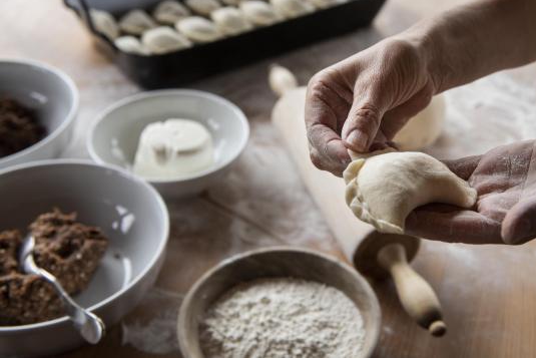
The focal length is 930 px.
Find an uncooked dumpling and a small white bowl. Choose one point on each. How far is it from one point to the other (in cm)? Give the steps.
Uncooked dumpling: at (401, 188), depth ≈ 69.2 cm
Small white bowl: at (161, 107), depth ≈ 98.4 cm
Offset across the image ≈ 23.5 cm
Depth offset = 98.4 - 69.2 = 29.2 cm
Straight-line distance = √(offset across the image² + depth offset²) = √(23.5² + 29.2²) = 37.5 cm
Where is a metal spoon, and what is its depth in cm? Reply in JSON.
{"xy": [70, 306], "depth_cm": 70.9}
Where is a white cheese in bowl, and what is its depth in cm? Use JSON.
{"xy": [173, 149], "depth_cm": 89.3}
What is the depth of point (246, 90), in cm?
108.0
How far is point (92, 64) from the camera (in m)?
1.112
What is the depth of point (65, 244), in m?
0.778
